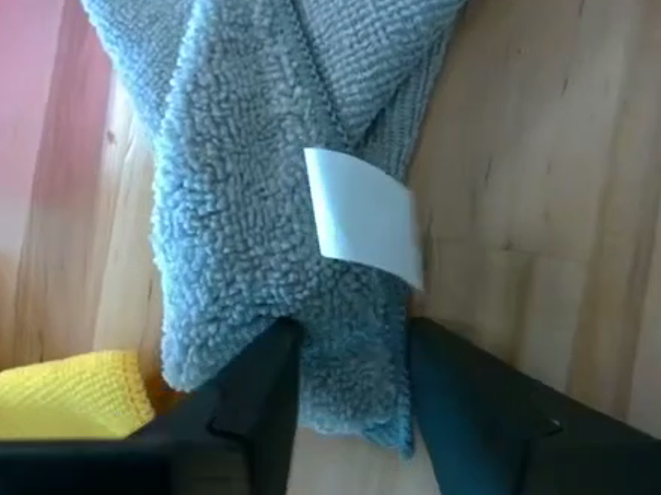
How far from the camera would you say the spot at (473, 238) is in centimetres?
Answer: 10.1 cm
ok so the spot at (469, 349) and the spot at (137, 312), which one is further away from the camera in this shot
Answer: The spot at (137, 312)
How far away does the spot at (83, 342) sit from the point where this was shot in centimetres?
Answer: 14.4 cm
At what distance from the camera does the white tag at pixel (363, 217) appear in centimetres?
Answer: 9.6 cm
The white tag at pixel (363, 217) from the spot at (473, 238), distance in centimetres?
Answer: 2.3 cm
How far is the spot at (327, 233) from where the picture was taken in centimetres?
Answer: 9.5 cm
How far into the scene is the spot at (365, 259), counting from the camera in centimetres?
Answer: 9.5 cm
what is distance of the spot at (193, 68) to the camera
Use centimetres.
Answer: 9.8 cm
